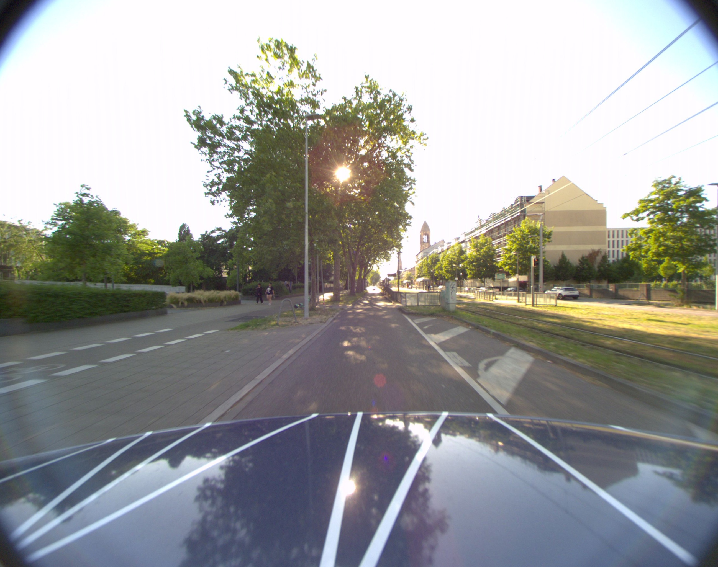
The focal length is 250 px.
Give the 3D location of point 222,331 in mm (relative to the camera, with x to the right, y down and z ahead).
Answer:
(-4721, 1538, 8632)

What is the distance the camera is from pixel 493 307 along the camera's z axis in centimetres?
1674

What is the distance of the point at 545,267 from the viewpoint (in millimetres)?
38282

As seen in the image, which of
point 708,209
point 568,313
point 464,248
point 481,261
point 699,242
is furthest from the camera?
point 464,248

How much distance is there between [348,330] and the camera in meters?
9.09

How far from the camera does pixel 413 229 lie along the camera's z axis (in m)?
40.7

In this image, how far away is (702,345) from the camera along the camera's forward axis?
6705 mm

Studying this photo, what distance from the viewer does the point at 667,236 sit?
61.1 feet

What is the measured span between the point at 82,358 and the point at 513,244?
4337 cm

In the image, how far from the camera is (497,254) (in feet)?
186

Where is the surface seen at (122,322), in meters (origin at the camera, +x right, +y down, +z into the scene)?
(-9.28, 1.43, 9.81)

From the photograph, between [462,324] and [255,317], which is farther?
[255,317]

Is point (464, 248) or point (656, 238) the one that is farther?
point (464, 248)

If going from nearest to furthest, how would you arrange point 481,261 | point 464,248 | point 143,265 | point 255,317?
point 255,317 < point 143,265 < point 481,261 < point 464,248

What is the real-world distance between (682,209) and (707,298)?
29.9ft

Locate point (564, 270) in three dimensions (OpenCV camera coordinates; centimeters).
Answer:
(3467, -265, 4275)

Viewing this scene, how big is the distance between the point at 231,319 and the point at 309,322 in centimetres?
376

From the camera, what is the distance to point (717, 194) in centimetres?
1702

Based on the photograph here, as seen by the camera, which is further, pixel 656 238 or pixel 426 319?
pixel 656 238

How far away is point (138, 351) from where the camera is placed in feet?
19.6

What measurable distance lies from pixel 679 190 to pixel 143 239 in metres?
65.4

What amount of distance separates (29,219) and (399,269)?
55035 mm

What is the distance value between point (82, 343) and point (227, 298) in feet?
35.3
